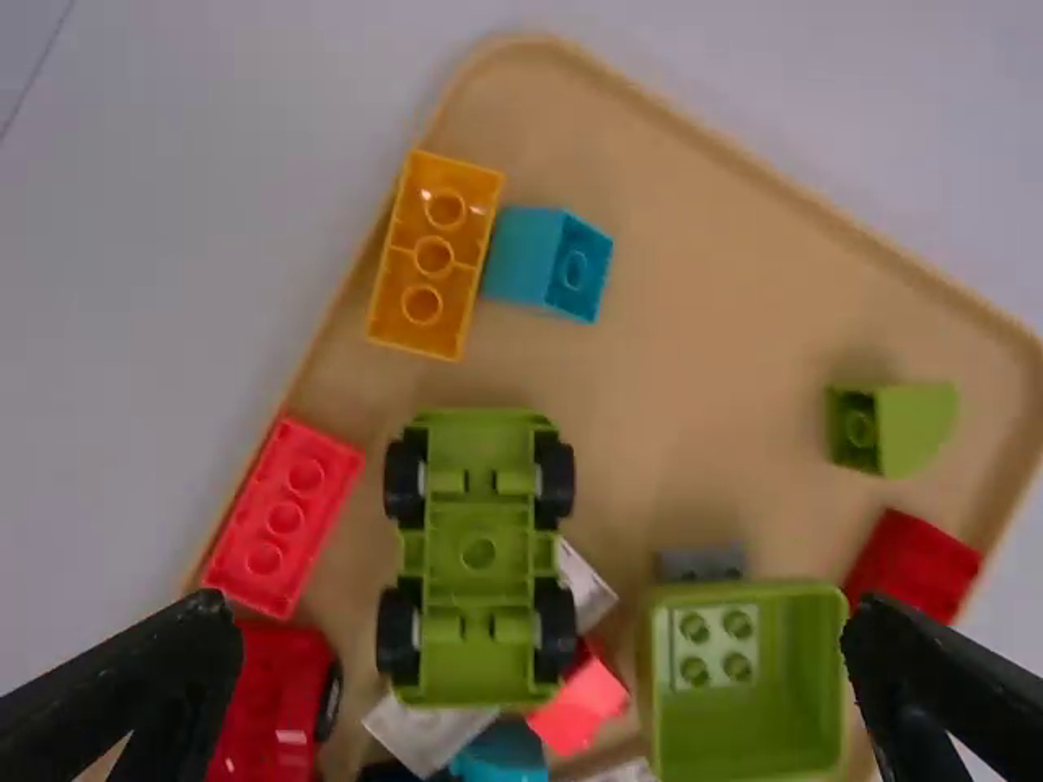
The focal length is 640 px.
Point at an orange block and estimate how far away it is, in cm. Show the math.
Location: (421, 305)
Opposite edges: (410, 351), (455, 161)
Size in the image = sqrt((455 - 410)^2 + (351 - 161)^2) = 195 px
True size ≈ 6.6 cm
Distance from the camera = focal length * true size / size in the image = 640 * 6.6 / 195 = 21.7 cm
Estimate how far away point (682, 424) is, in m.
0.244
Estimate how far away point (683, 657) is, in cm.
21.8
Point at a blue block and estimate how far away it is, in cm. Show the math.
Location: (548, 259)
Opposite edges: (489, 245), (606, 274)
Size in the image = sqrt((606 - 489)^2 + (274 - 245)^2) = 121 px
True size ≈ 4.3 cm
Distance from the camera = focal length * true size / size in the image = 640 * 4.3 / 121 = 22.7 cm
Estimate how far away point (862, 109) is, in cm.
24.8
